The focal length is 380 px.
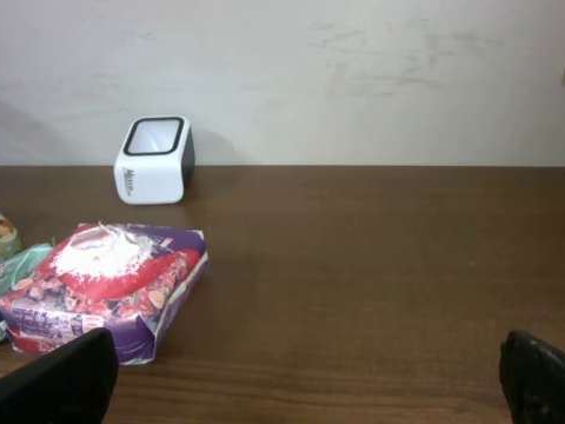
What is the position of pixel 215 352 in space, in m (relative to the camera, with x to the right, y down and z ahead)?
(-0.052, 0.112, 0.308)

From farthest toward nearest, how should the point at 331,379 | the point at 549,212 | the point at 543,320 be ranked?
the point at 549,212 → the point at 543,320 → the point at 331,379

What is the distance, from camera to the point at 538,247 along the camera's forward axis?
0.398 m

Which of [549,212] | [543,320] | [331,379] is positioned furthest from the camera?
[549,212]

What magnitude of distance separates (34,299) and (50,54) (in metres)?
0.456

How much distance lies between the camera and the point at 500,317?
318 mm

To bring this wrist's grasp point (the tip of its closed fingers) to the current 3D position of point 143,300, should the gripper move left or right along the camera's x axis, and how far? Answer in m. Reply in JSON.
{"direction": "left", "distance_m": 0.107}

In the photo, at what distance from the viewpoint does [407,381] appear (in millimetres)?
272

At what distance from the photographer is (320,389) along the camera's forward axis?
0.274m

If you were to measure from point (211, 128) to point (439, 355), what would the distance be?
47.2 centimetres

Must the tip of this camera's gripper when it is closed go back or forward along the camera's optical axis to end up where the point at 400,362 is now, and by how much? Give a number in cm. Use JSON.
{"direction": "forward", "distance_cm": 19.2}

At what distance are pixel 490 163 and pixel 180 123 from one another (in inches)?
19.02

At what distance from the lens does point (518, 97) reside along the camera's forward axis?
0.537 metres

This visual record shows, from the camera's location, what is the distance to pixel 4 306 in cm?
29.1

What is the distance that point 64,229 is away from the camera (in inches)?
19.28

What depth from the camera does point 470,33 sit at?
50.6cm

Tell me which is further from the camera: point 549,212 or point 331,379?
point 549,212

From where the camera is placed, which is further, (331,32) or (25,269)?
(331,32)

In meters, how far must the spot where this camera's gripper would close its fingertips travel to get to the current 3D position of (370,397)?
0.202

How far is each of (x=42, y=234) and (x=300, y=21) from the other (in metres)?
0.435

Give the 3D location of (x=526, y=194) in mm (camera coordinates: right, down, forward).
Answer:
(334, -23, 501)

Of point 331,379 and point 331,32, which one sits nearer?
point 331,379

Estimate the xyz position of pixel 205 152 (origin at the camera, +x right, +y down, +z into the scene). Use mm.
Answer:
(-126, -98, 639)

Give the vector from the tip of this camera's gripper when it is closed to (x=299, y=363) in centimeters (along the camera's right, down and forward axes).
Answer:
(0.8, 8.2, 19.9)

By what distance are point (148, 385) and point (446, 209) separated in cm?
39.0

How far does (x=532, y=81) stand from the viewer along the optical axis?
524 millimetres

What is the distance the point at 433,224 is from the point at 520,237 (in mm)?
96
